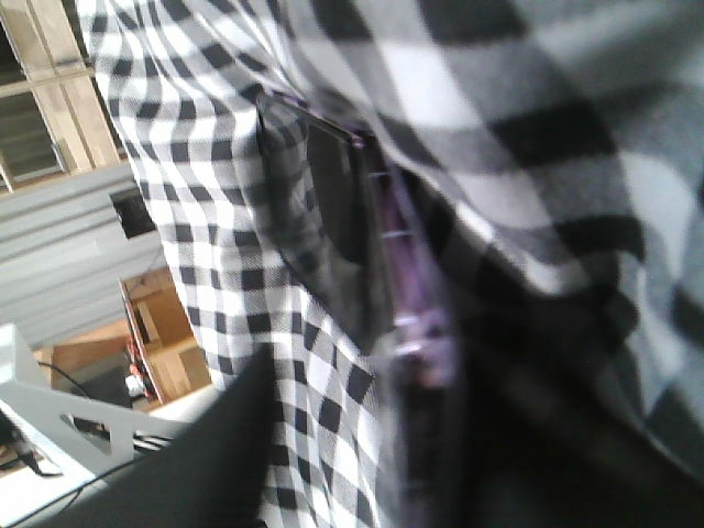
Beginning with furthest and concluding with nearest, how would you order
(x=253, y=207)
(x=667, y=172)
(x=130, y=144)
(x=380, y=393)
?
(x=130, y=144) → (x=253, y=207) → (x=380, y=393) → (x=667, y=172)

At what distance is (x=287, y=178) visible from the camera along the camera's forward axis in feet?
0.59

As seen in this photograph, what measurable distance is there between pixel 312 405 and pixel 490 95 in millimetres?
169

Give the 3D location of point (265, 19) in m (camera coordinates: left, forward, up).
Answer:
(0.020, 0.123, 0.051)

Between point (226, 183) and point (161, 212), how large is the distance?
0.05 meters

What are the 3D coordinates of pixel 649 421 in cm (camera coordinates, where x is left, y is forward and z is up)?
(-4.3, 8.1, -2.6)

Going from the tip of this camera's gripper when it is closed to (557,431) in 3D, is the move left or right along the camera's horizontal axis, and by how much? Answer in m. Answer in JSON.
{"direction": "right", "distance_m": 0.030}

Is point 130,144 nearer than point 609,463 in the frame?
No

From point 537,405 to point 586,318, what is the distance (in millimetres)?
18

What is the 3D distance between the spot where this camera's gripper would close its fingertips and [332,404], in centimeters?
7.8

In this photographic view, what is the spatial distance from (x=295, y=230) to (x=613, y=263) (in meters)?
0.12

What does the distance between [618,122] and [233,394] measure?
0.229ft

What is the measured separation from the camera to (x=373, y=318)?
132mm

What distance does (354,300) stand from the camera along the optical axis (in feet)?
0.47

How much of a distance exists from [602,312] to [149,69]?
0.20 meters

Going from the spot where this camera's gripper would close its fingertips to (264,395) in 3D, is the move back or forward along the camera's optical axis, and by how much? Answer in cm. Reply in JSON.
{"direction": "back", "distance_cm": 1.9}

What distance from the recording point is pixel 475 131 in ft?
0.23

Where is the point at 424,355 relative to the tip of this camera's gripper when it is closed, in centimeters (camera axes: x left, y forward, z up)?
(-1.2, -2.4, 1.0)

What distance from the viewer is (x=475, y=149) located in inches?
2.83

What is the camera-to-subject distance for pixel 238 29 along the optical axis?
0.15m

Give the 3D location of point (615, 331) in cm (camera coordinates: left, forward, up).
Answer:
(-4.0, 8.5, -1.3)

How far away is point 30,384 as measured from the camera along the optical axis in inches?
22.16

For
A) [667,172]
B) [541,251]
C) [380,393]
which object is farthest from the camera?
[380,393]

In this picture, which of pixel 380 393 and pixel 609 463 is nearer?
pixel 609 463

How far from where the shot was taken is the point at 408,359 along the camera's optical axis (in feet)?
0.33

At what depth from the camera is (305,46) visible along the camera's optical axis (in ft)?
0.31
